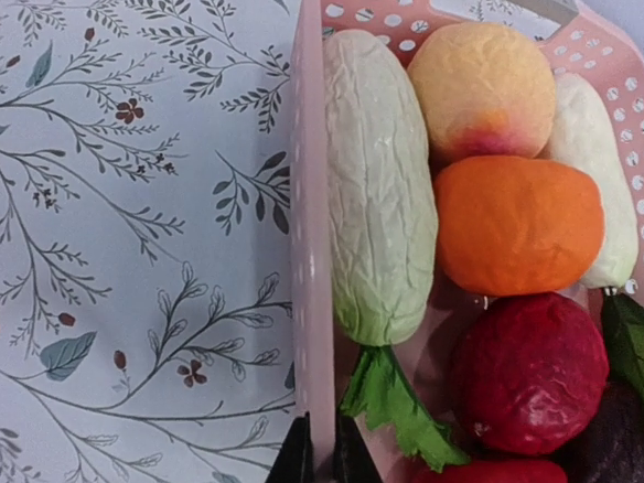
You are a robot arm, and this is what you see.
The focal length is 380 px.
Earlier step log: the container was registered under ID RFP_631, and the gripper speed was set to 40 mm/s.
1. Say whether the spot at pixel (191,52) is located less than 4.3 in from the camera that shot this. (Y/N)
N.
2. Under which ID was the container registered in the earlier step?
The container was registered under ID RFP_631.
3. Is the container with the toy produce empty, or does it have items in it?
It has items in it
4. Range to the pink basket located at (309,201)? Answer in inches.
3.5 in.
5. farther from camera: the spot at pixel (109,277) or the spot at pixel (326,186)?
The spot at pixel (109,277).
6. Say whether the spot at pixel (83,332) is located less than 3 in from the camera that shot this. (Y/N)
N.
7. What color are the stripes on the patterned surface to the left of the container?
The surface has no stripes; it is decorated with leafy branches and small flowers.
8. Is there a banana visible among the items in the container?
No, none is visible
